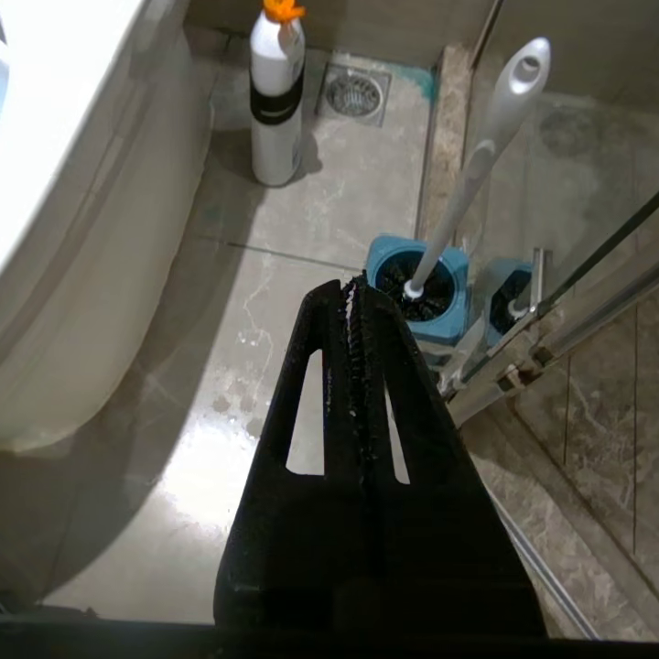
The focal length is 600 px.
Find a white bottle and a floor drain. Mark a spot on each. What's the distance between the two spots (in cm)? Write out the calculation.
White bottle: pixel (275, 39), depth ~ 59.7 cm
Floor drain: pixel (352, 97), depth ~ 88.0 cm
Gap in the image plane ~ 12.3 cm
Depth gap = 88.0 - 59.7 = 28.3 cm
Distance = sqrt(gap in the image plane**2 + depth gap**2) = sqrt(12.3**2 + 28.3**2) = 30.9 cm
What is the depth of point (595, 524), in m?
0.645
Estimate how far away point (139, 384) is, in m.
0.716
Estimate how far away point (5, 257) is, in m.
0.325
